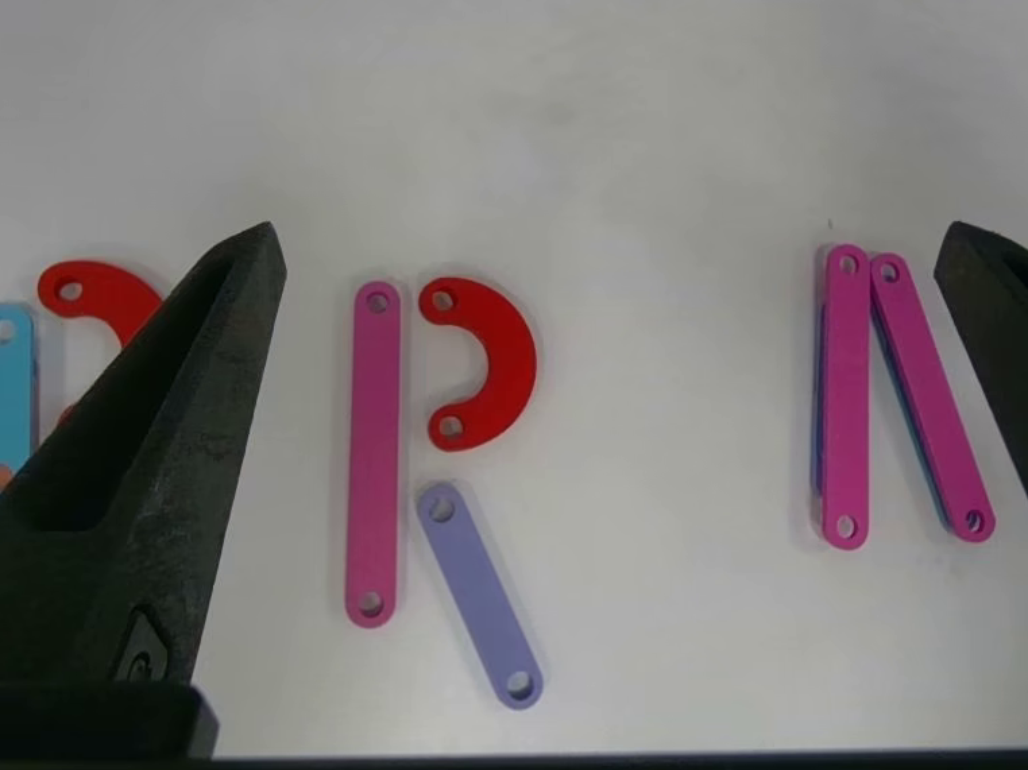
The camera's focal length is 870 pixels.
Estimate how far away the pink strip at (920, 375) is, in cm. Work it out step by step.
True size ≈ 12.9 cm
Opposite edges: (880, 255), (977, 541)
Apparent size = √((977 − 880)² + (541 − 255)²) = 302 px
Distance from the camera = focal length × true size / apparent size = 870 × 12.9 / 302 = 37.2 cm
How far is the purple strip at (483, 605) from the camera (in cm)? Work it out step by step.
True size ≈ 8.8 cm
Opposite edges: (432, 486), (527, 707)
Apparent size = √((527 − 432)² + (707 − 486)²) = 241 px
Distance from the camera = focal length × true size / apparent size = 870 × 8.8 / 241 = 31.8 cm
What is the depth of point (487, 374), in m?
0.347
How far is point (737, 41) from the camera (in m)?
0.414
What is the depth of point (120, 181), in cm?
33.9
